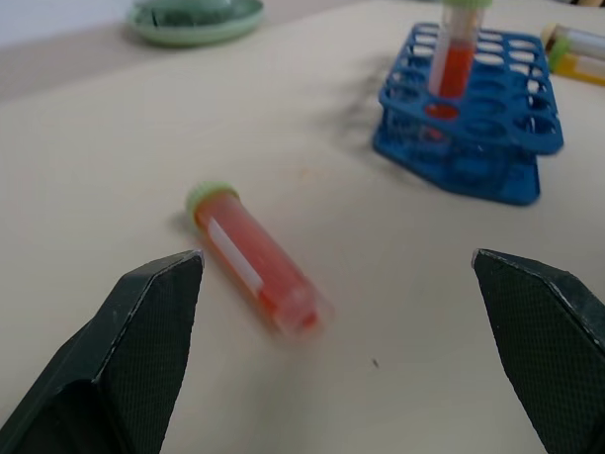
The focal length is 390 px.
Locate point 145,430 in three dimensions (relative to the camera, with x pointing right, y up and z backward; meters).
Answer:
(-0.027, -0.035, -0.067)

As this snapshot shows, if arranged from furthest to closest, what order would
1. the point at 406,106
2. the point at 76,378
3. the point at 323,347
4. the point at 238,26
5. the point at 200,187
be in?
the point at 238,26
the point at 406,106
the point at 200,187
the point at 323,347
the point at 76,378

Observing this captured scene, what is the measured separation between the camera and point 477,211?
261mm

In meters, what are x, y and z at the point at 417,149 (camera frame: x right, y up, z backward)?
(0.089, 0.060, -0.303)

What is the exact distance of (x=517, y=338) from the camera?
0.270ft

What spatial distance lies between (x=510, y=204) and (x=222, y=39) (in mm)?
402

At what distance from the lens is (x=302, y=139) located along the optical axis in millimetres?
319

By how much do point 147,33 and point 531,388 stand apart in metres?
0.551

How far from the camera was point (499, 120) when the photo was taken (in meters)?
0.264

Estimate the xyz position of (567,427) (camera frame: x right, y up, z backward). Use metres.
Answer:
(0.046, -0.035, -0.067)

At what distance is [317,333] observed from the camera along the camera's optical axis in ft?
0.603

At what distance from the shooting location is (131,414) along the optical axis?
6.3 cm

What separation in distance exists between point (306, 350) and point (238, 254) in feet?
0.192

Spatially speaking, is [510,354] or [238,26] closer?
[510,354]

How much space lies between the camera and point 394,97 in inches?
12.30

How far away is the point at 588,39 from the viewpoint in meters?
0.432

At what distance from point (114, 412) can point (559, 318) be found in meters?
0.075

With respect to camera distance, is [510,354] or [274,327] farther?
[274,327]

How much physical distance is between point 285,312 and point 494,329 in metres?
0.103

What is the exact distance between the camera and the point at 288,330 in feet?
0.598

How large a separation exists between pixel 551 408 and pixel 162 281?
0.077 m

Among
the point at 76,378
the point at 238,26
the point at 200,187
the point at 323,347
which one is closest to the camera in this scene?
the point at 76,378

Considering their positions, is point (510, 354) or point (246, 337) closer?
point (510, 354)
